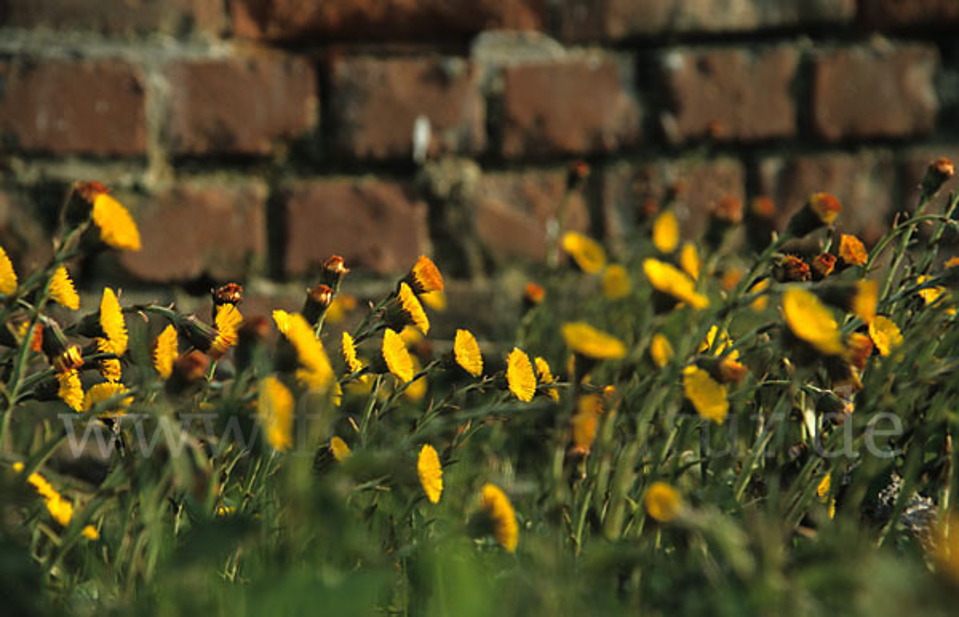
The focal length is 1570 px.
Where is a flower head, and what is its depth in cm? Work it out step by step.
Position in the image: (501, 517)
Edges: (488, 485), (515, 550)
Size in the image = sqrt((515 - 488)^2 + (550 - 485)^2) = 70 px
Real size: about 3.0 cm
Depth = focal length * real size / size in the image = 1570 * 3.0 / 70 = 67.3 cm
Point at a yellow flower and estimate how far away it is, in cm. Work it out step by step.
Position in the image: (275, 413)
Edges: (270, 376), (282, 451)
Size in the image = sqrt((282 - 270)^2 + (451 - 376)^2) = 76 px
Real size: about 3.0 cm
Depth = focal length * real size / size in the image = 1570 * 3.0 / 76 = 62.0 cm
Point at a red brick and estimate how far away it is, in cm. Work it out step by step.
Position in the image: (238, 104)
Edges: (170, 114), (315, 93)
Size in the image = sqrt((315 - 170)^2 + (114 - 93)^2) = 147 px
Real size: about 10.5 cm
Depth = focal length * real size / size in the image = 1570 * 10.5 / 147 = 112.1 cm
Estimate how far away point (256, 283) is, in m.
1.141
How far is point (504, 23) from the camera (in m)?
1.161
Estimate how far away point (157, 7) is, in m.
1.112
